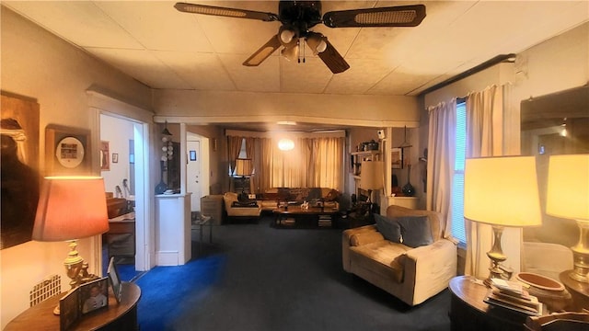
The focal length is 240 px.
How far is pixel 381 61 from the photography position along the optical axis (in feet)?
7.80

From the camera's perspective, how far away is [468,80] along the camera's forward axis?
106 inches

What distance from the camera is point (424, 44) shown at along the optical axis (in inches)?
80.4

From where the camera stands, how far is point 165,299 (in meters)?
2.55

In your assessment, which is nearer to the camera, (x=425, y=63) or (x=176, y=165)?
(x=425, y=63)

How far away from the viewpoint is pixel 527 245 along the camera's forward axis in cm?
214

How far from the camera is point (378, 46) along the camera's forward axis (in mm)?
2072

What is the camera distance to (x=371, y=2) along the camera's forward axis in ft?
4.95

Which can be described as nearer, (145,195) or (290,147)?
(145,195)

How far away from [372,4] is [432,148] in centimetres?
227

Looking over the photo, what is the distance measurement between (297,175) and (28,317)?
6325mm

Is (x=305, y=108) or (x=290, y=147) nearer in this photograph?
(x=305, y=108)

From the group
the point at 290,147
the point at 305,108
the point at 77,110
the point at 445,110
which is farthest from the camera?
the point at 290,147

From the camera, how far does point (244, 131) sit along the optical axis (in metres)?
7.19

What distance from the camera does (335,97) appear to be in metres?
3.54

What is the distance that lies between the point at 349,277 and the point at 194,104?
3102 millimetres

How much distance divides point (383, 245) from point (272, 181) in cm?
487

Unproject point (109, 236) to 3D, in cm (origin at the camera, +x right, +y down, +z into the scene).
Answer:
(-262, 101, 340)

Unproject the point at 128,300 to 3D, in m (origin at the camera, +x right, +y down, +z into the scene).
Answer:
(-1.06, 0.86, 1.53)

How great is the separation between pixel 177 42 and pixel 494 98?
2.97 meters

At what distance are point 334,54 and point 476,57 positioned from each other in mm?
1603

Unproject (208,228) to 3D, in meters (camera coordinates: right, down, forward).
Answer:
(-1.88, 1.38, 5.27)

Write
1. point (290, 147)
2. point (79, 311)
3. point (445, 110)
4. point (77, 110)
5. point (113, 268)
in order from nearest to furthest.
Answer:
point (79, 311)
point (113, 268)
point (77, 110)
point (445, 110)
point (290, 147)
